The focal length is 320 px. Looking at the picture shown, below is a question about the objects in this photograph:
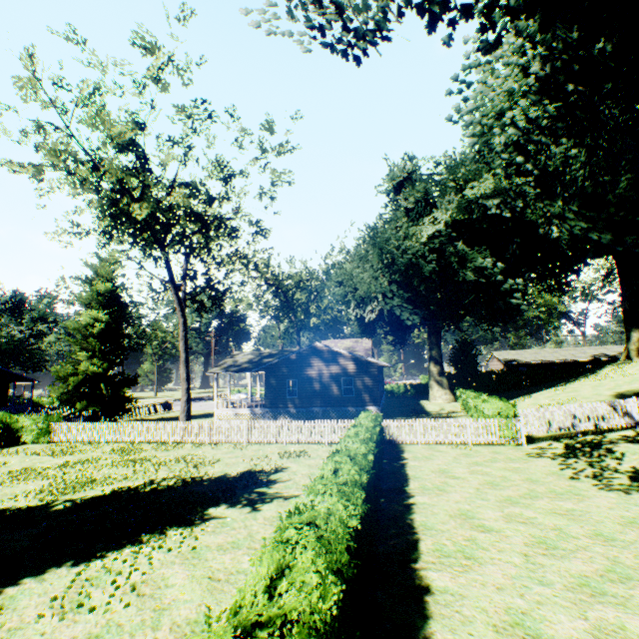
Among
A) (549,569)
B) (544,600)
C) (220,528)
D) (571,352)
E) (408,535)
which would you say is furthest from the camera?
(571,352)

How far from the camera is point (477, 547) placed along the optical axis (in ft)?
23.7

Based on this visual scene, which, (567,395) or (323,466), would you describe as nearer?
(323,466)

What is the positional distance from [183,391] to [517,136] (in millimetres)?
22416

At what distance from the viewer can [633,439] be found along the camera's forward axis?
1430 cm

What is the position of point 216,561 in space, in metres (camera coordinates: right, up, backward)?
(-2.30, -5.38, -7.11)

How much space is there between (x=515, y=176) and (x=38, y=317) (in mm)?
81371

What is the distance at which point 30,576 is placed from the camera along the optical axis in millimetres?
6836

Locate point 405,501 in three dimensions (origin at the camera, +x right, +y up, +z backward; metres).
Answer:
(2.68, -5.65, -9.90)

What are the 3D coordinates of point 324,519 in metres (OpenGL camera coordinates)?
(0.09, -3.18, -5.08)

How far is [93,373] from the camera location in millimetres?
27938

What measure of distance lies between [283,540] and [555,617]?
4672 millimetres

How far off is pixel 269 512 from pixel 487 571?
19.1ft

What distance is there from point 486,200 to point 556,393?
50.9ft

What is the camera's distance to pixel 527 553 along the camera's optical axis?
6.92 m

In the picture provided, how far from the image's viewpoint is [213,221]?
21000mm

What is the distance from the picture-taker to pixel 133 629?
5.26 metres

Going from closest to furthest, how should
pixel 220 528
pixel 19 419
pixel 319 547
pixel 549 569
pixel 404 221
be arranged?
1. pixel 319 547
2. pixel 549 569
3. pixel 220 528
4. pixel 19 419
5. pixel 404 221

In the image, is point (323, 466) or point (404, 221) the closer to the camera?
point (323, 466)

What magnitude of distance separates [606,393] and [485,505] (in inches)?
759

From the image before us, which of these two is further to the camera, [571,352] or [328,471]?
[571,352]

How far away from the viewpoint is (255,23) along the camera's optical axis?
8359 mm

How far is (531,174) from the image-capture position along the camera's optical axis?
2709 cm
